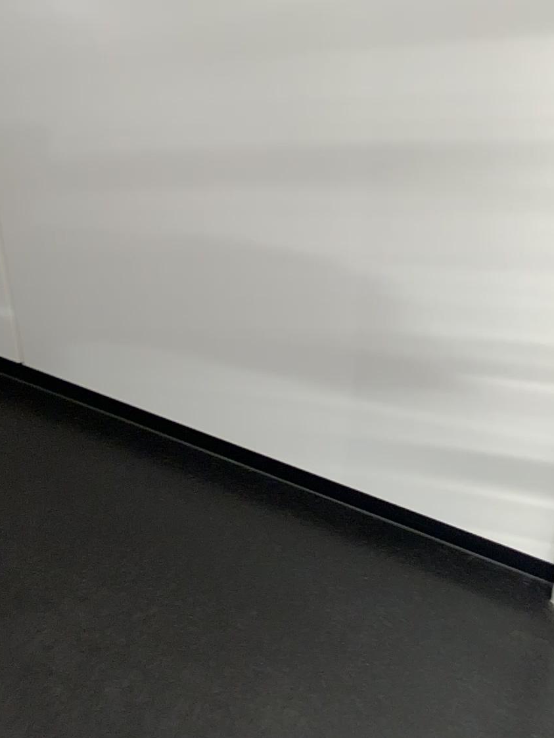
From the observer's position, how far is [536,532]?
1.75 m

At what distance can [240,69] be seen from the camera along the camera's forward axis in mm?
1496

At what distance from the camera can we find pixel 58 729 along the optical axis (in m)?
1.59

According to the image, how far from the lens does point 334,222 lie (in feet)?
5.17

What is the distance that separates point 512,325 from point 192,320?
1.91ft

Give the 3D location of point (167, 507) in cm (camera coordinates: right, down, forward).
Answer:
(-20, 26, 196)

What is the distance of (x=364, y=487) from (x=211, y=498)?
293mm

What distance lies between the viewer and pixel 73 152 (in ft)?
5.72

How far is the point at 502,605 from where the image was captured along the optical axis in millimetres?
1788

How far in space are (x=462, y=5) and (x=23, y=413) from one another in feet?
4.17

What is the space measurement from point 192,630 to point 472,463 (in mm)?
535

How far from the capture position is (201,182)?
165 centimetres

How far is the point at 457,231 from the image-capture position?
1483mm

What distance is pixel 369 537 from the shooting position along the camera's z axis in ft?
6.23

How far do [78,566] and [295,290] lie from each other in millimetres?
620

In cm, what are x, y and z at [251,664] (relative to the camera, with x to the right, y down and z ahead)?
(-4, 47, 169)

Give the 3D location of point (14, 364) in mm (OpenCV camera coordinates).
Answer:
(-545, -9, 2163)
